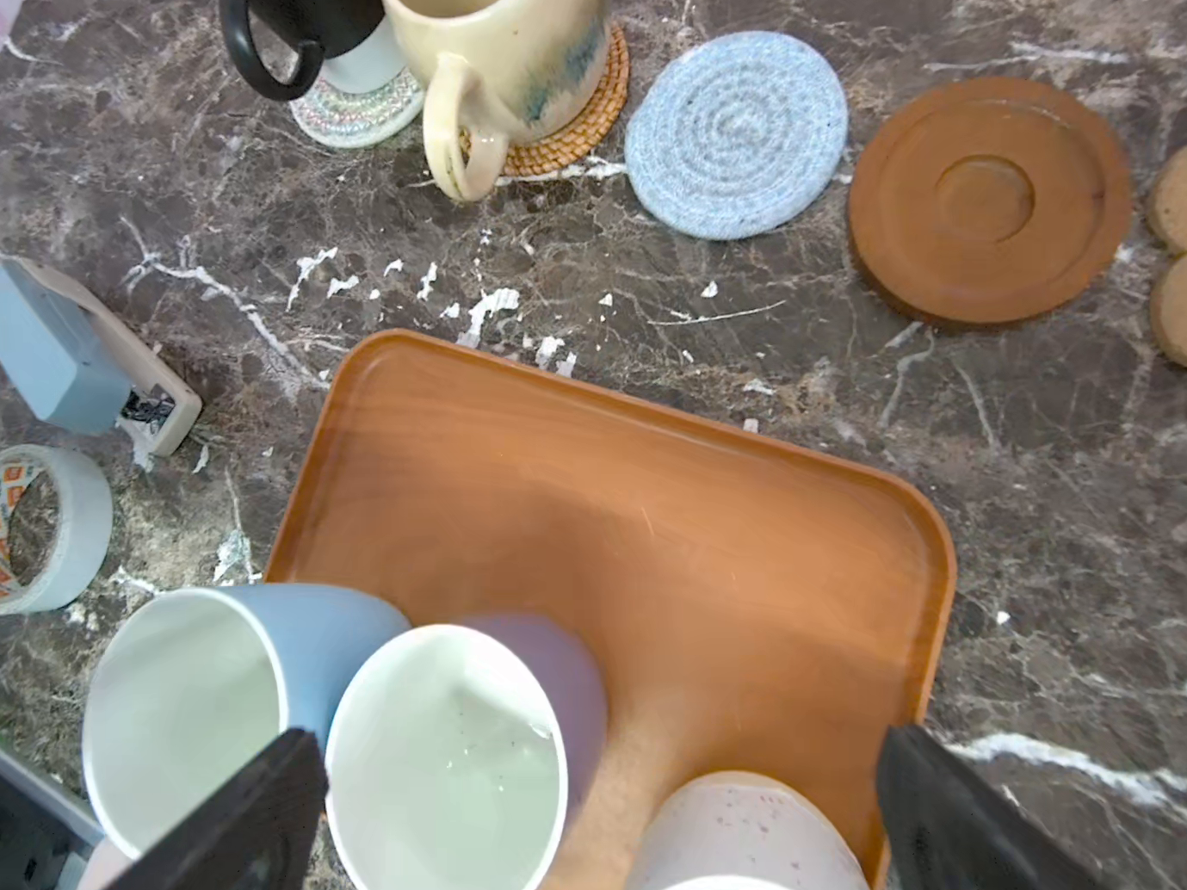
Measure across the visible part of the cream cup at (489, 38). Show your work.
Real size ≈ 9.1 cm
Endpoints: (408, 62), (607, 5)
Size in pixels = √((607 − 408)² + (62 − 5)²) = 207 px
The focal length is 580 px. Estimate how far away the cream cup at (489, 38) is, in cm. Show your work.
Depth = focal length × real size ÷ size in pixels = 580 × 9.1 ÷ 207 = 25.5 cm
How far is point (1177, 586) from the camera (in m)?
0.223
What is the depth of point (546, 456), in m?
0.289
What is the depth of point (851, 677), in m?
0.240
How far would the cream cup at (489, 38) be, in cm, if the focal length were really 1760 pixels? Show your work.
Depth = focal length × real size ÷ size in pixels = 1760 × 9.1 ÷ 207 = 77.4 cm
